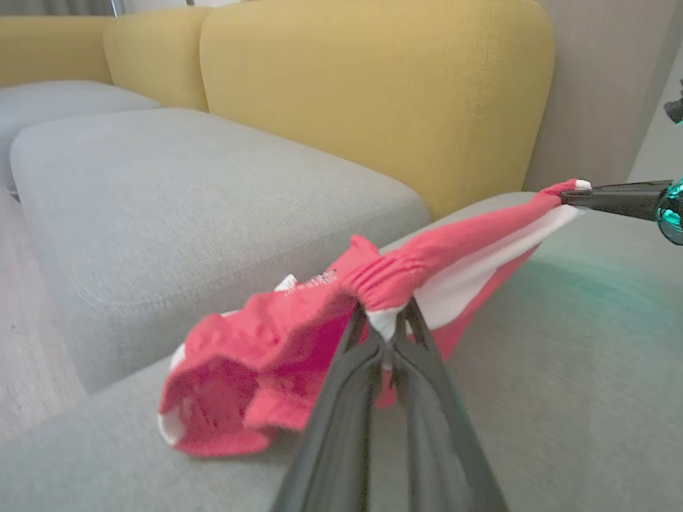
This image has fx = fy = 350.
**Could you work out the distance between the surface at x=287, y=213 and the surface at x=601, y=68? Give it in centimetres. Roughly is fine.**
Roughly 70 cm.

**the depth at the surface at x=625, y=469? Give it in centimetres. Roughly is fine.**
Approximately 16 cm.

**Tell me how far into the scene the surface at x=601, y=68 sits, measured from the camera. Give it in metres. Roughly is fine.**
That's 0.66 m.

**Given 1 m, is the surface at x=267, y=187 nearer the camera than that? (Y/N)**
Y.

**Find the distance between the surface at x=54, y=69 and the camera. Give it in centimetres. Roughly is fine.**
199 cm or so.

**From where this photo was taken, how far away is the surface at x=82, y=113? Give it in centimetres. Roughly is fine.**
That's 124 cm.

